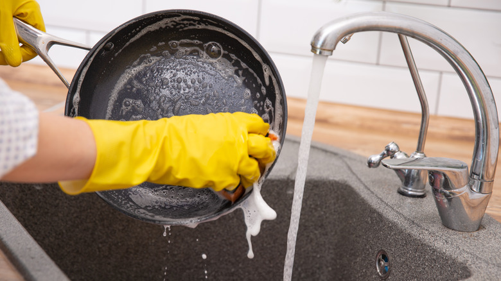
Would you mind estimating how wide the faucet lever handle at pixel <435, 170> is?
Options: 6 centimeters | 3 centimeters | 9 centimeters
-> 3 centimeters
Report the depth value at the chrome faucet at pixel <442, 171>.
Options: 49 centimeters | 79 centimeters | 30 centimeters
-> 79 centimeters
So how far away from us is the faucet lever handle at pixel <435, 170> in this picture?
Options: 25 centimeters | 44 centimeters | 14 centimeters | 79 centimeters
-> 79 centimeters
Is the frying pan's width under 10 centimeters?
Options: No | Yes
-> No
